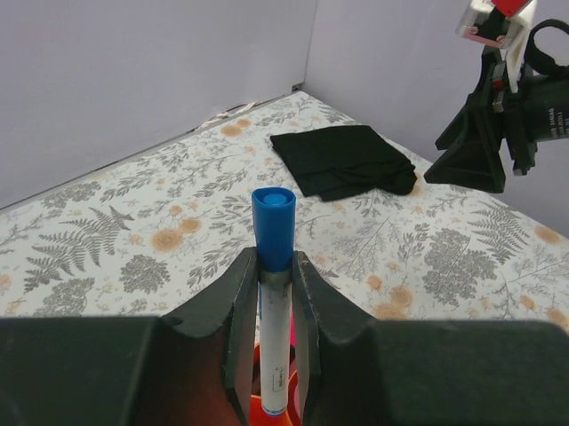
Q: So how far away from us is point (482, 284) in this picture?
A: Roughly 19.5 inches from the viewpoint.
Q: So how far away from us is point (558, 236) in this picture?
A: Roughly 23.2 inches from the viewpoint.
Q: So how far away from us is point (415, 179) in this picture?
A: Roughly 24.3 inches from the viewpoint.
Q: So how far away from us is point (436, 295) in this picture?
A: Roughly 18.6 inches from the viewpoint.
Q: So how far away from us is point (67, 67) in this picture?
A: Roughly 18.3 inches from the viewpoint.
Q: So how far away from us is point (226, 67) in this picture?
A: Roughly 26.7 inches from the viewpoint.
